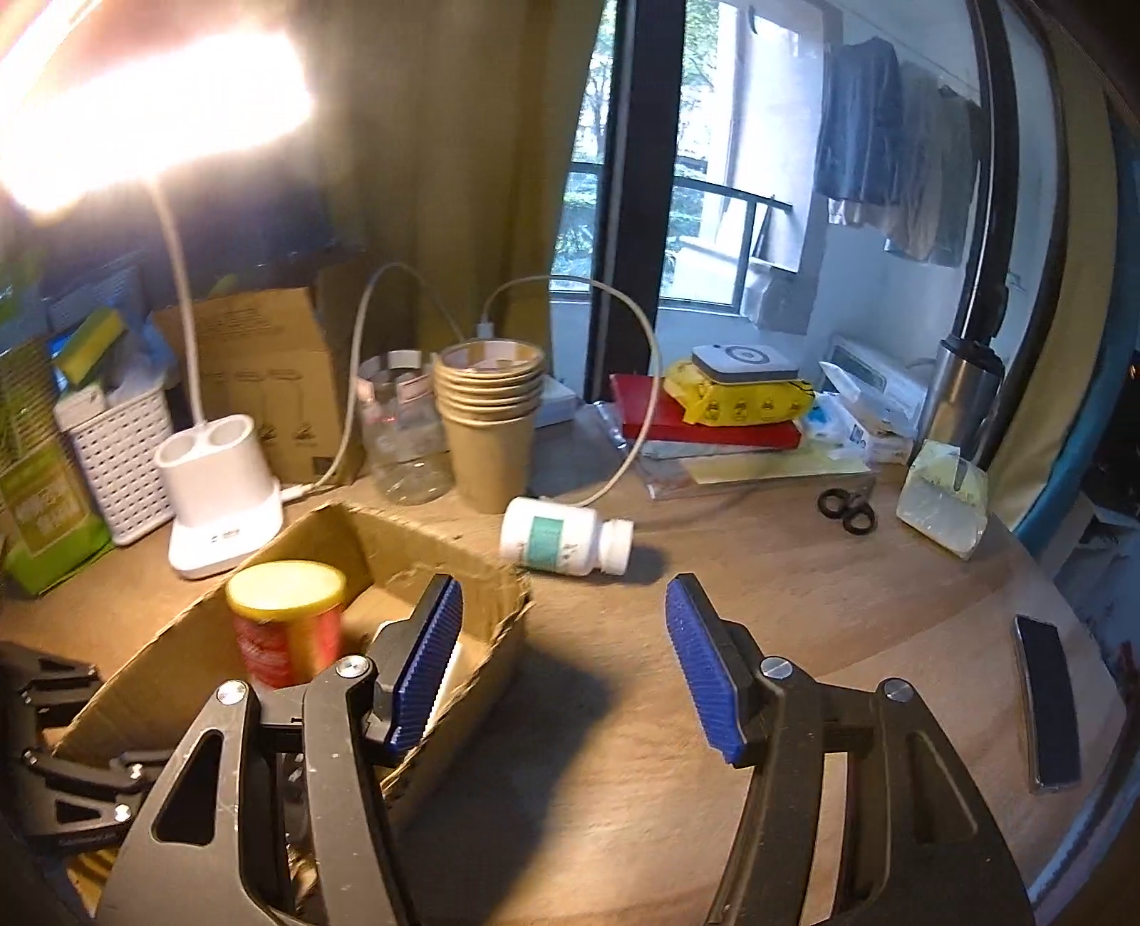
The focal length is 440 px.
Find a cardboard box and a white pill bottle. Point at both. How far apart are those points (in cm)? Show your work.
Cardboard box: pixel (263, 352), depth ≈ 26.0 cm
White pill bottle: pixel (543, 535), depth ≈ 25.4 cm
Offset across the image ≈ 24.3 cm
Depth offset = 26.0 − 25.4 = 0.6 cm
Distance = √(offset across the image² + depth offset²) = √(24.3² + 0.6²) = 24.3 cm
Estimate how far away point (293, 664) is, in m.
0.14
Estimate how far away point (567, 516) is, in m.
0.26
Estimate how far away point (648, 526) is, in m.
0.32
